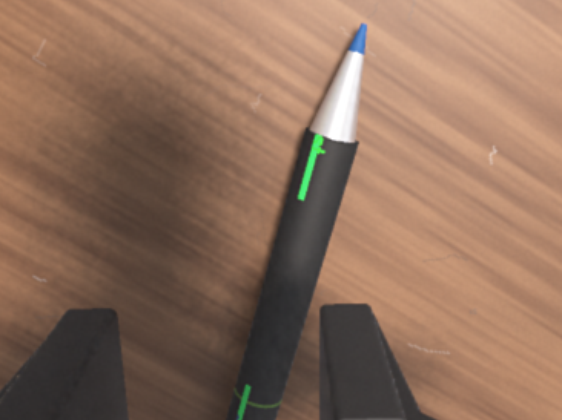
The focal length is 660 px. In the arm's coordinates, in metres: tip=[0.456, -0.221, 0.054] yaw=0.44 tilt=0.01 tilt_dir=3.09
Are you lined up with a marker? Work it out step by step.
Marker: pixel (283, 305)
Going straight down, the gripper lands at: (246, 237)
Error right in the picture ≈ 0.009 m
Error up in the picture ≈ -0.013 m
Picture right, in the arm's axes = (cos(yaw), sin(yaw)) = (cos(0.44), sin(0.44)) = (0.905, 0.426)
Picture up, in the arm's axes = (-sin(yaw), cos(yaw)) = (-0.426, 0.905)
Move = error right · picture right + error up · picture up = 0.009 · (0.905, 0.426) + (-0.013) · (-0.426, 0.905) = (0.014, -0.008) m
New position = tip + move = (0.456, -0.221) + (0.014, -0.008) = (0.470, -0.229) m
Length of the move = √(0.014² + (-0.008)²) = 0.016 m
Lined up (within 0.02 m)? 0.016 < 0.02, so yes
